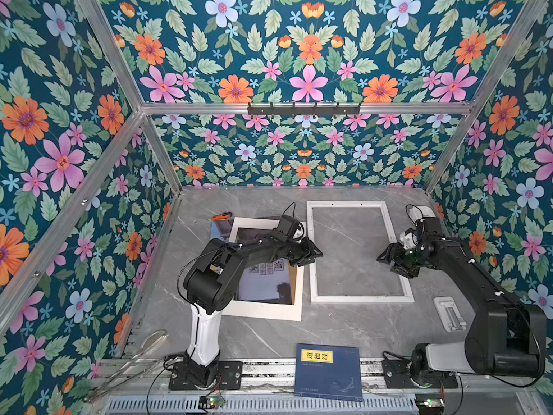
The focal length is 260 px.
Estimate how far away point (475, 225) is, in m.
0.96
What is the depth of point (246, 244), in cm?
64.0
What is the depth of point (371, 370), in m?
0.76
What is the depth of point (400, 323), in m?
0.84
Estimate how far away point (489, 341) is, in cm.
42.6
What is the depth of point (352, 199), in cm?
118.3
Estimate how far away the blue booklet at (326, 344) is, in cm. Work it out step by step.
Opposite edges: (295, 343), (358, 345)
Actual size ≈ 19.3 cm
Size in the image = √((358 − 295)² + (345 − 343)²) = 63 px
Distance = focal length × actual size ÷ size in the image = 260 × 19.3 ÷ 63 = 79.7 cm
